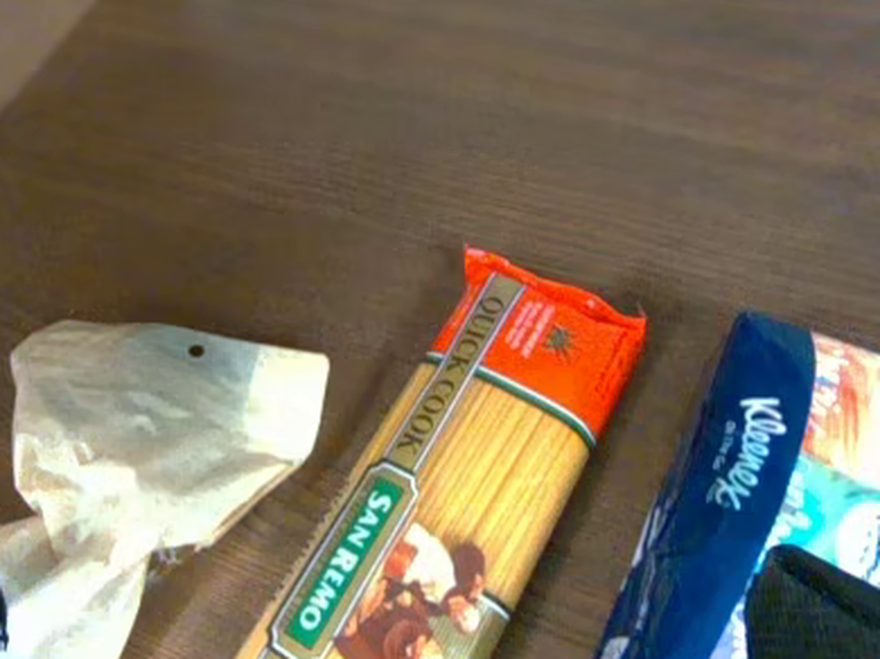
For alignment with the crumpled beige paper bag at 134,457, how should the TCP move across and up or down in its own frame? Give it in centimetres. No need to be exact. left by 10 and down by 10
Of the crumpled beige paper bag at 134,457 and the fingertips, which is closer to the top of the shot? the crumpled beige paper bag at 134,457
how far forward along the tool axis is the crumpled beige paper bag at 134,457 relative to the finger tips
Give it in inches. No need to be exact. 7
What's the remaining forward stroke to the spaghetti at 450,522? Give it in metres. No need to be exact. 0.15
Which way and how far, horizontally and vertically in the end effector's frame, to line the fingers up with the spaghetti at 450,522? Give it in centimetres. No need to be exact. right by 2 and down by 11
